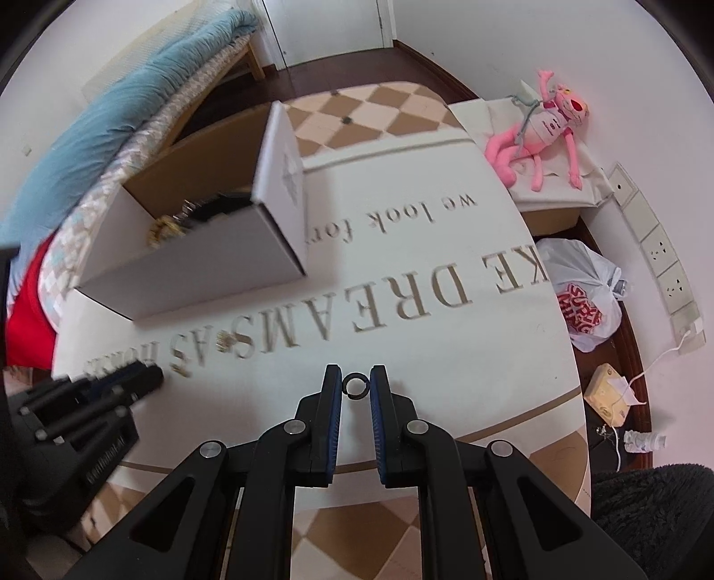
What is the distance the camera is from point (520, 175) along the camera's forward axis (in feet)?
1.649

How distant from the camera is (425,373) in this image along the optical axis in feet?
0.466

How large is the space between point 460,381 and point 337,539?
114mm

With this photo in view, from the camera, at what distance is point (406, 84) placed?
27.4 cm

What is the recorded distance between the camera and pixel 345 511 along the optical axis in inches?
4.63

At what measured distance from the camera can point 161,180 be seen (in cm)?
19.2

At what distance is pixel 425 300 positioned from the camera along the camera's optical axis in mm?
158

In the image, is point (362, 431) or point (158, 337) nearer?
point (362, 431)

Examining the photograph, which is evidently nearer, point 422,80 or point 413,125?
point 413,125

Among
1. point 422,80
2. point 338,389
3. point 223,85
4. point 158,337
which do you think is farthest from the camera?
point 223,85

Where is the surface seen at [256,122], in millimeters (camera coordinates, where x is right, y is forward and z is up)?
(-77, 172, 142)

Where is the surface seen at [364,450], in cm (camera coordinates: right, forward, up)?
(0.5, 13.1, -7.8)

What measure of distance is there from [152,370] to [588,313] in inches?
24.46

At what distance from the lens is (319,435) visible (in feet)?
0.239

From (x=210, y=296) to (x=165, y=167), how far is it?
135 mm

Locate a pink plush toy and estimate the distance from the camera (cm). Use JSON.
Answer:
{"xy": [540, 130], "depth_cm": 45.7}

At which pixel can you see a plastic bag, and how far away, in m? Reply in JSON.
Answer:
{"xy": [585, 294], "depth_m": 0.391}

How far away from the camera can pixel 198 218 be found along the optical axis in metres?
0.198

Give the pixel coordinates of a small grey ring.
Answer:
(355, 384)

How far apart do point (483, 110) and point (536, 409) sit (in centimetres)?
80.6
